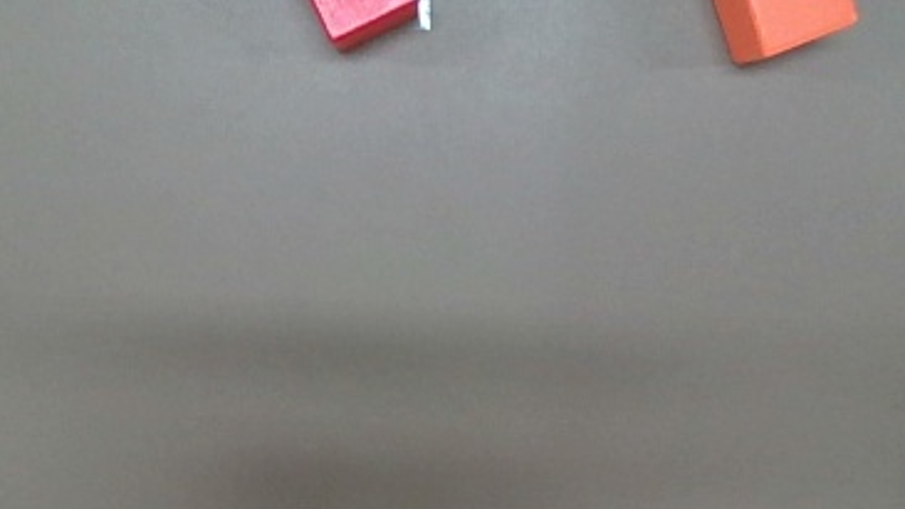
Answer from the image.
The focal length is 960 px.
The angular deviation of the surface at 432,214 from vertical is 90°.
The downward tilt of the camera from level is 83°.
